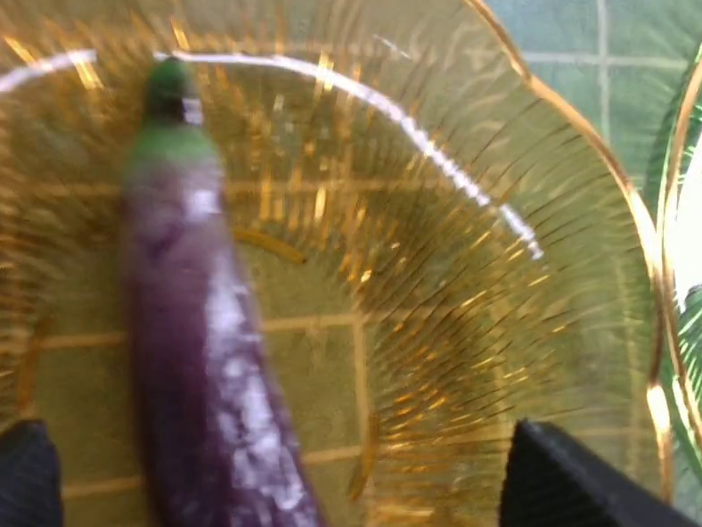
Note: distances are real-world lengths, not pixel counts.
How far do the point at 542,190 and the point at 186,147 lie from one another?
10.8 cm

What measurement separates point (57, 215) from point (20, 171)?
1.5cm

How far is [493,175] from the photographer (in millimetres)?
241

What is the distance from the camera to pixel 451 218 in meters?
0.247

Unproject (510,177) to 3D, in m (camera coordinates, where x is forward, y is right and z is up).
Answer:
(0.241, 0.046, 0.025)

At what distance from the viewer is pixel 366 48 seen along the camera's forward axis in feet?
0.689

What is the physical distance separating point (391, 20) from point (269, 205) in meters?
0.059

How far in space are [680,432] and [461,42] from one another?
0.487 ft

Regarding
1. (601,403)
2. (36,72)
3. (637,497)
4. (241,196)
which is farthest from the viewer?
(601,403)

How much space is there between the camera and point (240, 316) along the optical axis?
0.186 m

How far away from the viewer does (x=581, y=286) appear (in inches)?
9.92

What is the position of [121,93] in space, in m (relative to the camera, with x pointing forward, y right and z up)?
(0.190, -0.055, 0.041)

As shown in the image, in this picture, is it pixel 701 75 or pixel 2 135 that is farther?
pixel 701 75

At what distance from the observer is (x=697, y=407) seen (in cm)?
27.7

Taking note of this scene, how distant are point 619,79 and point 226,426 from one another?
0.180m

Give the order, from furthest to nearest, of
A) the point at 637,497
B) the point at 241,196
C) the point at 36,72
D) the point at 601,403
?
the point at 601,403
the point at 241,196
the point at 36,72
the point at 637,497

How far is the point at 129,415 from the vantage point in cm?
20.9

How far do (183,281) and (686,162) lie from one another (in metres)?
0.184

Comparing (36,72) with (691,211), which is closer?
(36,72)

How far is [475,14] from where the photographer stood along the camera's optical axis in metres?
0.212

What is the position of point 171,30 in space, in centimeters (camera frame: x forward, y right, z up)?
(18.7, -4.2, 5.5)

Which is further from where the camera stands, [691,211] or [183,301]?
[691,211]

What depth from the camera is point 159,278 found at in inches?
7.17
